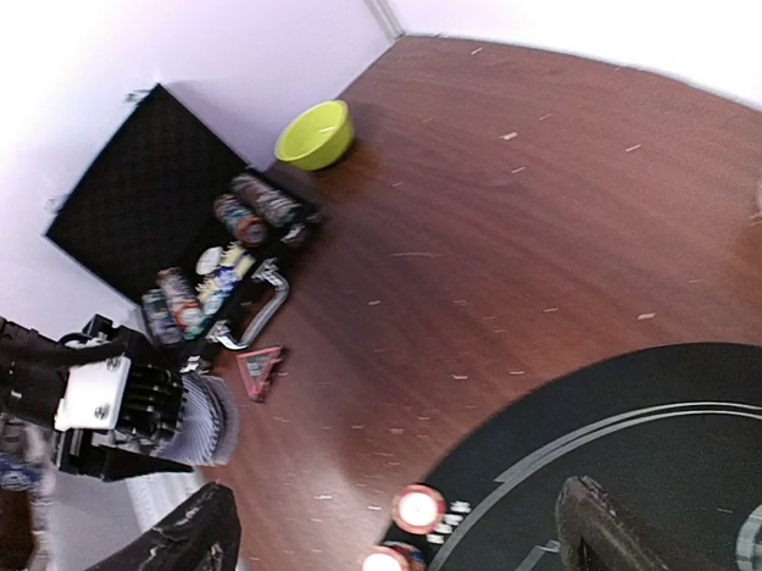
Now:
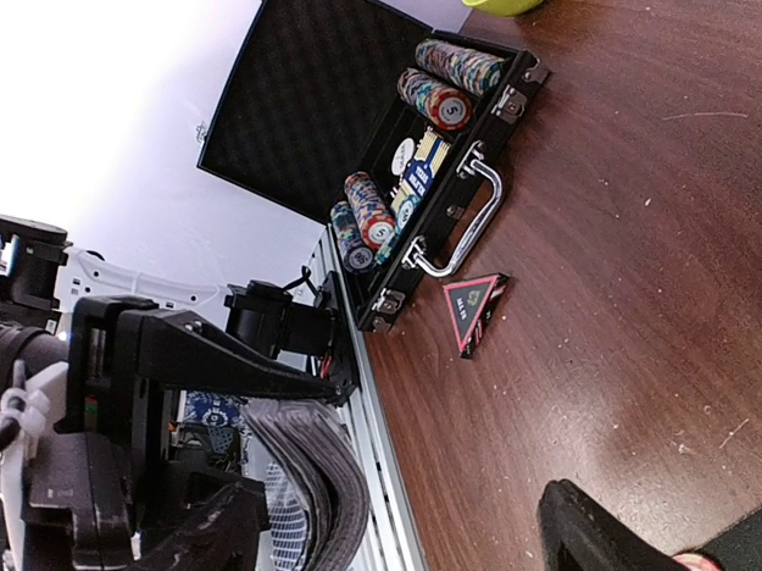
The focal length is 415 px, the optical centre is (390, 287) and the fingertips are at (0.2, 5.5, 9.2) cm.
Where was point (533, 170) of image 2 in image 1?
[306, 281]
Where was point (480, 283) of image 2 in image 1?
[267, 352]
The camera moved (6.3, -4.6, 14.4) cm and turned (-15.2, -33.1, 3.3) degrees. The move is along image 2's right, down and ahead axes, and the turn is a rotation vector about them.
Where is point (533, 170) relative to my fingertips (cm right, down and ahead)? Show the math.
In image 1: (306, 281)
Lens distortion: too large to triangulate
Depth by eye ≈ 28.7 cm
Right of the camera ≈ 10.6 cm
Down from the camera ≈ -8.7 cm
Offset = (right, down, depth) - fingertips = (10.6, -8.7, 28.7) - (0.2, 5.5, 9.2) = (10.4, -14.2, 19.5) cm
Between the fingers? no
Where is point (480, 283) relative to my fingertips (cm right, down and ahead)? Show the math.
In image 1: (267, 352)
Lens distortion: too large to triangulate
Depth by eye ≈ 29.7 cm
Right of the camera = (x - centre x) * depth / focal length = (480 - 390) * 29.7 / 415 = 6.4 cm
Down from the camera = (y - centre y) * depth / focal length = (283 - 287) * 29.7 / 415 = -0.3 cm
Offset = (right, down, depth) - fingertips = (6.4, -0.3, 29.7) - (0.2, 5.5, 9.2) = (6.2, -5.8, 20.5) cm
Between the fingers? no
